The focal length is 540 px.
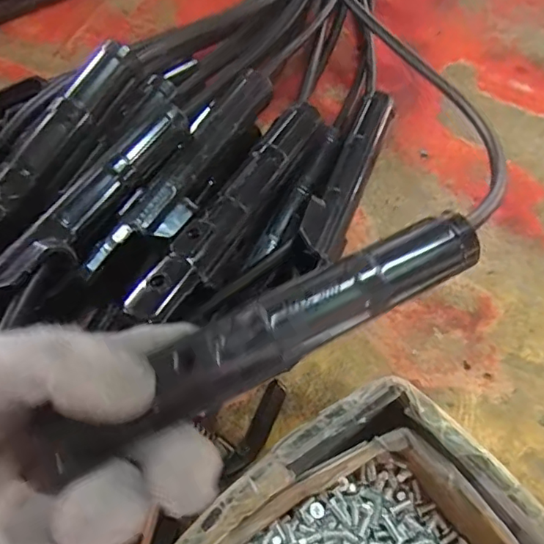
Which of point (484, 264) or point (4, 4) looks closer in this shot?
point (484, 264)

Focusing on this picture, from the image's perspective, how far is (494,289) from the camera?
38.5 centimetres

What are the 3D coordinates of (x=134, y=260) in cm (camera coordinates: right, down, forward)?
(-7.6, -0.6, 30.0)

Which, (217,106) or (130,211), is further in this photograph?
(217,106)

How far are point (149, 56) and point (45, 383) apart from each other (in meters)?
0.26

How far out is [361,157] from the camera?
0.38 m

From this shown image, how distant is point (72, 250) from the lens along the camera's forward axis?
11.43 inches

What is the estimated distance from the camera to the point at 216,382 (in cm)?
20.3

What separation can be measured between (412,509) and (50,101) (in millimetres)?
313

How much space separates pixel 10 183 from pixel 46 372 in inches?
6.63

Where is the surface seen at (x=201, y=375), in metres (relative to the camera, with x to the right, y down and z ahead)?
(-0.026, 0.039, 0.202)

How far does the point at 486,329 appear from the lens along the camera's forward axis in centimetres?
36.8

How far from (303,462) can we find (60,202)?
0.622ft

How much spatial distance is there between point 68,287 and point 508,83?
1.339ft

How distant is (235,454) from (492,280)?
0.22m

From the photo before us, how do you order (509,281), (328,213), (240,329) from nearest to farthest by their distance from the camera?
(240,329)
(328,213)
(509,281)

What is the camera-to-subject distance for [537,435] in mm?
338

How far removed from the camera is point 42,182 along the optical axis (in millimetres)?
305

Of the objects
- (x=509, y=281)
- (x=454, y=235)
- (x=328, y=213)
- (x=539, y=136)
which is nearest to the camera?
(x=454, y=235)

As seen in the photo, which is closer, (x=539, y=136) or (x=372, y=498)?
(x=372, y=498)

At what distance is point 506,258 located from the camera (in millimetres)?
400

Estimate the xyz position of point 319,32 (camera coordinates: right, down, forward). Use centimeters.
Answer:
(3.9, -19.9, 45.2)

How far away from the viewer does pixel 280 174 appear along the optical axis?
347mm
